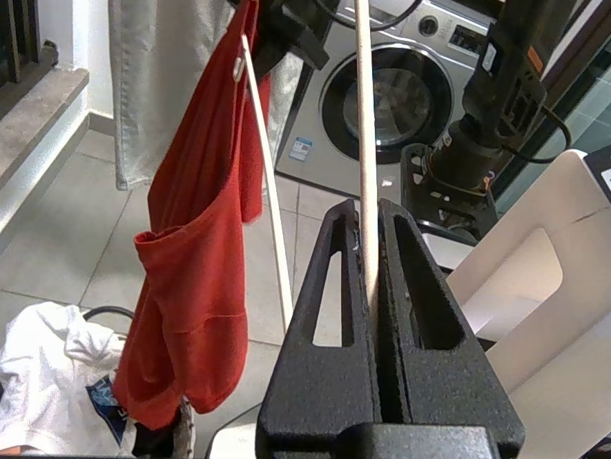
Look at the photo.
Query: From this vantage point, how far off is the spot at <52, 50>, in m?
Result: About 1.418 m
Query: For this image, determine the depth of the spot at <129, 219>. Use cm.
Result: About 159.3 cm
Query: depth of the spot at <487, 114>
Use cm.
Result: About 57.8 cm
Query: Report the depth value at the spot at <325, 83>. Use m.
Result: About 1.564 m
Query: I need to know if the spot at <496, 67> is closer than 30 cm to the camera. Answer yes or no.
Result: No
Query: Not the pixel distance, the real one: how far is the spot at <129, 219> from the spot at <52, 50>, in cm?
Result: About 57.2 cm
